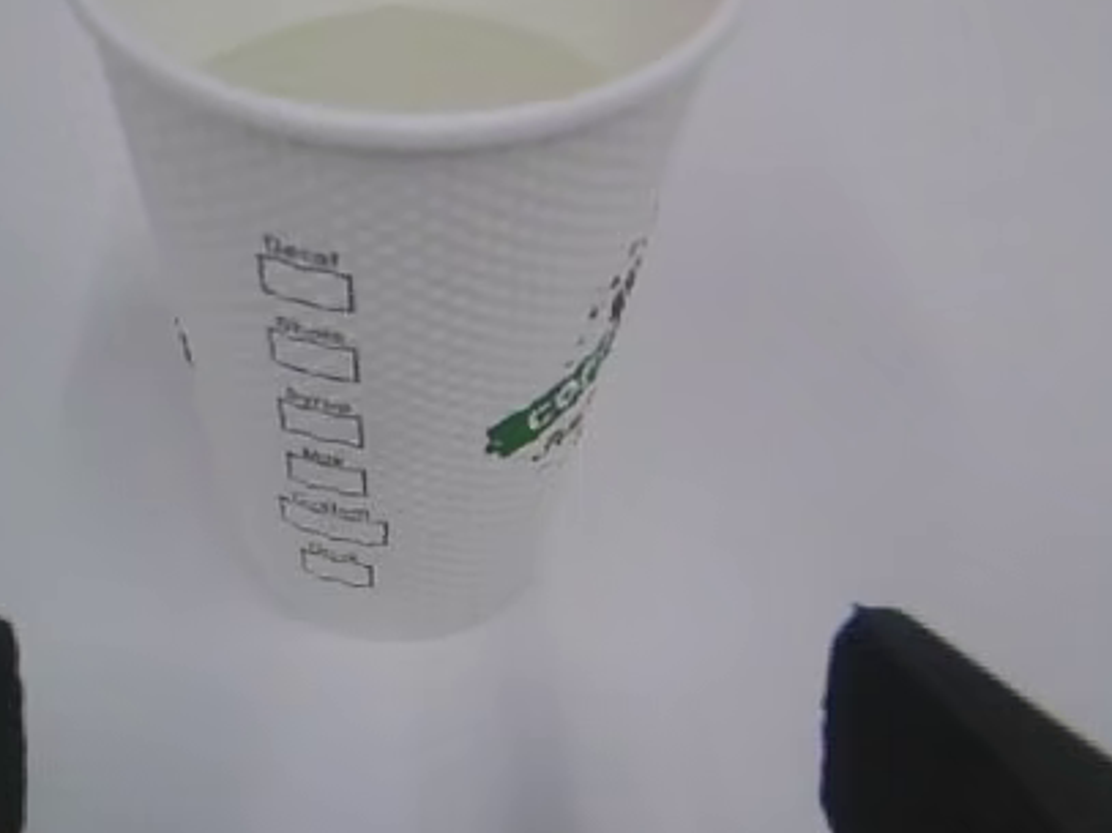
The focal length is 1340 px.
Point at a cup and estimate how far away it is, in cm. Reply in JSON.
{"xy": [400, 187], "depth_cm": 13.9}
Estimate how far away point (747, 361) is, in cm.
26.7
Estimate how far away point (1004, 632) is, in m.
0.223
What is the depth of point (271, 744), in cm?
20.5
